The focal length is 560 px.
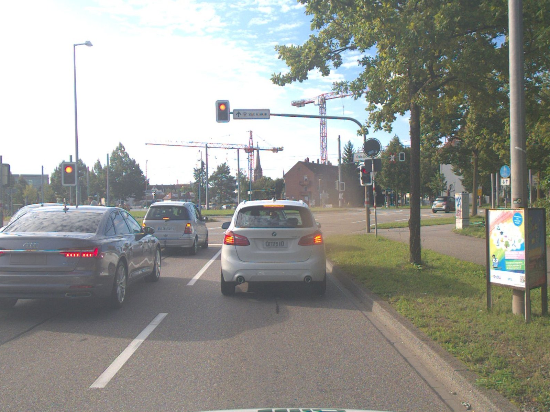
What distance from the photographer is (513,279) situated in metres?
6.49

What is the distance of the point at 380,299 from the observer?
8040 millimetres

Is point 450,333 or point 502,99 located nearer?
point 450,333

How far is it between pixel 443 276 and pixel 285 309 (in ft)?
11.1

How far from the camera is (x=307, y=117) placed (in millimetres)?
26720

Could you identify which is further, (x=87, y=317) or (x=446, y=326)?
(x=87, y=317)

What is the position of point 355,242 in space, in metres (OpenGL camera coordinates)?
(2.61, -1.12, -17.93)

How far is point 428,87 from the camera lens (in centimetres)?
1076

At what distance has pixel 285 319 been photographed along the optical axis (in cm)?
739

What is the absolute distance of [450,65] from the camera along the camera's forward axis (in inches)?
408

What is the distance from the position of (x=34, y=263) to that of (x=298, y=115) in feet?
67.5

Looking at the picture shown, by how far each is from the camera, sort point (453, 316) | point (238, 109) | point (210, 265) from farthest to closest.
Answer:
point (238, 109), point (210, 265), point (453, 316)

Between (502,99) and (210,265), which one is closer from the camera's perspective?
(502,99)

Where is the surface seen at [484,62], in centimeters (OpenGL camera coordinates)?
(376, 245, -994)

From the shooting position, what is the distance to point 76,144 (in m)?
29.5

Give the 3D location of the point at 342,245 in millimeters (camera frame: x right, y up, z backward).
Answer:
(2069, -1152, -17044)

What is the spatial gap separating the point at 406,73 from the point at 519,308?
535 cm

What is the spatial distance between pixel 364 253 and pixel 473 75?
17.5 ft

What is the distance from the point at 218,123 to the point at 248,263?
17949 mm

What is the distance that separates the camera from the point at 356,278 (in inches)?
402

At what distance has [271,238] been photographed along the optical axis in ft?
29.2

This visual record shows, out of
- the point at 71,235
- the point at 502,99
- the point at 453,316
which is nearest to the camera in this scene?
the point at 453,316

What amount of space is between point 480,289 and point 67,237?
6.00m
